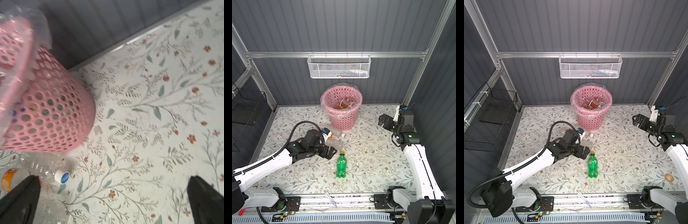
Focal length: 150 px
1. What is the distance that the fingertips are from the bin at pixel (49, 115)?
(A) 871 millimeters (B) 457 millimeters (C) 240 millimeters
(C) 240 millimeters
